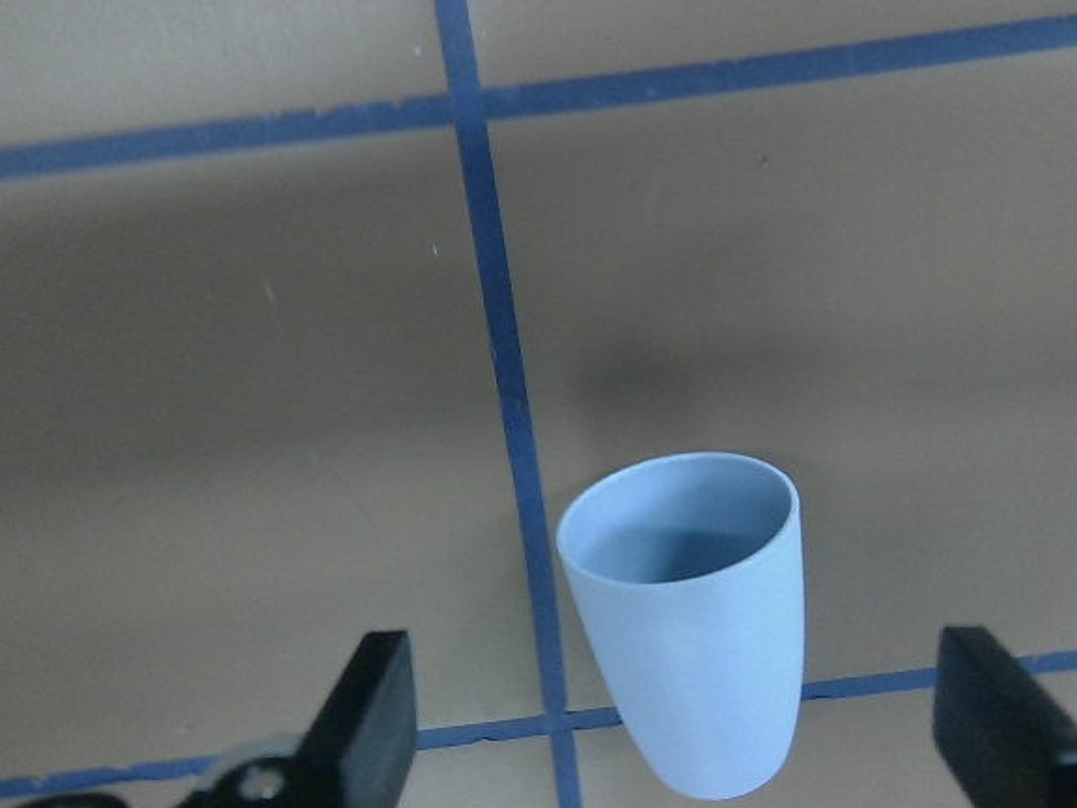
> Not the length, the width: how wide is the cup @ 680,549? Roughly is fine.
About 70 mm.
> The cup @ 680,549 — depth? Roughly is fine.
About 324 mm.
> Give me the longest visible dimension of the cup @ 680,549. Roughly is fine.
About 117 mm.
